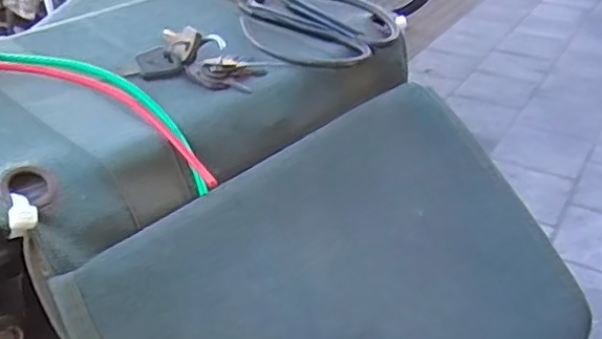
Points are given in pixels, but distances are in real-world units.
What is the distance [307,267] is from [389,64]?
0.177 m

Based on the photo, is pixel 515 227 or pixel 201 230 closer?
pixel 201 230

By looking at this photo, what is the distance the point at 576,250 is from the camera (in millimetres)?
1555

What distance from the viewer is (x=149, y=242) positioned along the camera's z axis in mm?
321

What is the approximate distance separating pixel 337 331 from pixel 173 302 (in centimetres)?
11.2

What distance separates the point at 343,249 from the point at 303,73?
0.114 metres

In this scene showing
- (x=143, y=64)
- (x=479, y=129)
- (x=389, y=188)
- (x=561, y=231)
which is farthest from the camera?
(x=479, y=129)

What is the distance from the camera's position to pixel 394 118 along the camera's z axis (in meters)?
0.465

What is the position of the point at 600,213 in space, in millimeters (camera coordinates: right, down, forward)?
(785, 115, 1728)

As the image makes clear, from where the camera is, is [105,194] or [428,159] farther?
[428,159]

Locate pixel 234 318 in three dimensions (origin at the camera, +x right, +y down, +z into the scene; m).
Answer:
(-0.035, 0.078, 0.340)

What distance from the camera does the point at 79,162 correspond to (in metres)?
0.309

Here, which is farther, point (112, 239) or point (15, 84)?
point (15, 84)

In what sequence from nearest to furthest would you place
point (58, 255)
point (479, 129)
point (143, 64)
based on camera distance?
point (58, 255) → point (143, 64) → point (479, 129)

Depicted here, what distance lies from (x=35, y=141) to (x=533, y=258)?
0.350 m

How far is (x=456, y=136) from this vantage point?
490mm

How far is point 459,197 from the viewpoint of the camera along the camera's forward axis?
0.474 metres

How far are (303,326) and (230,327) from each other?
0.052 m

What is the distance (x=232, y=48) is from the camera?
1.414 feet

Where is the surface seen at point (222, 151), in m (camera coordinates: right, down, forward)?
(-0.044, -0.010, 0.367)

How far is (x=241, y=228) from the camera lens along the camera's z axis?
1.180 ft

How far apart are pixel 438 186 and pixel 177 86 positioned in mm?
201

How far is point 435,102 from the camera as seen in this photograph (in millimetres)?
495
